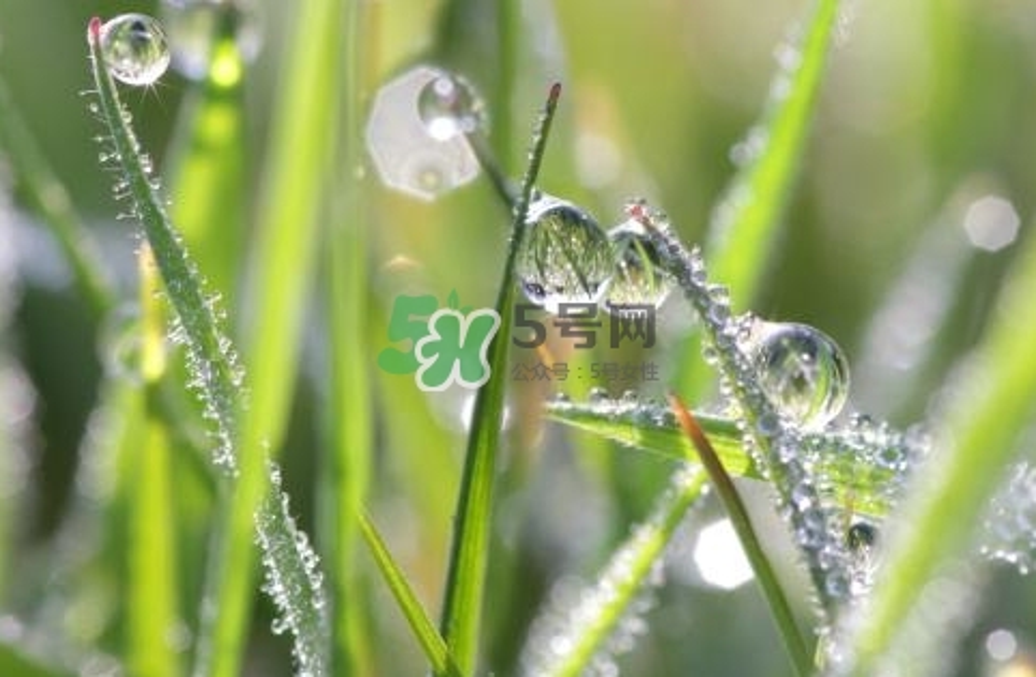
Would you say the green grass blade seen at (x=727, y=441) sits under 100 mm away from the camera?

Yes.

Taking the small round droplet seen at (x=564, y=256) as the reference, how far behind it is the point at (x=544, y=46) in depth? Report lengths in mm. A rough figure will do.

28 mm.

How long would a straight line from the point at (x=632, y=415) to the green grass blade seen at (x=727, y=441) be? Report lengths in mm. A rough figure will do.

3 mm.

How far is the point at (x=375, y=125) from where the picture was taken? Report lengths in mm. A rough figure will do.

104 mm.

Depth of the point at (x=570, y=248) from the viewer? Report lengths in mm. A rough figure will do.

76 mm.

